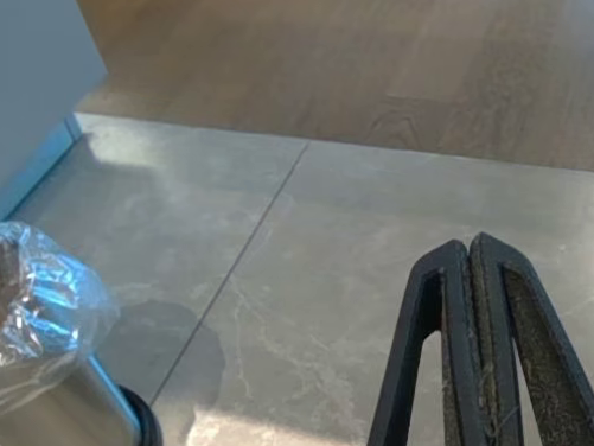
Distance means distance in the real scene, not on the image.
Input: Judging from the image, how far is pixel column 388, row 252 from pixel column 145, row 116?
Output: 0.556 m
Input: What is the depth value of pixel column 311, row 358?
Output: 0.943 m
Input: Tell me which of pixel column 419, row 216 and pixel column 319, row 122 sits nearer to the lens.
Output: Pixel column 419, row 216
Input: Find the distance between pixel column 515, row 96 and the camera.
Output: 1.235 m
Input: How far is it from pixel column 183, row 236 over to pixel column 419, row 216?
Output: 0.344 m
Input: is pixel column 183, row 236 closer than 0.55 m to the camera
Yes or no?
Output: No
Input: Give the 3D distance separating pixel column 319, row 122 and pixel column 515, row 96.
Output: 0.324 m
